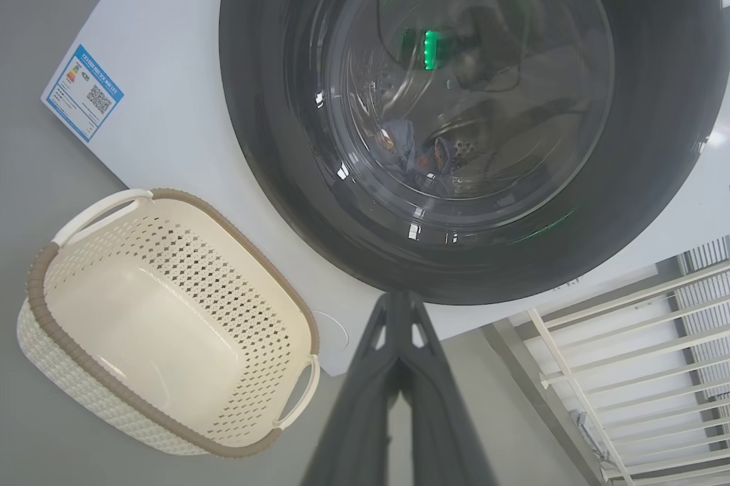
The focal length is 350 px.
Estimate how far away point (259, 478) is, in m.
0.501
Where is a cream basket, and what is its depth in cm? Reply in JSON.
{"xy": [95, 289], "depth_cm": 42.7}
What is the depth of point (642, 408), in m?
2.031
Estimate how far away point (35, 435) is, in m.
0.321
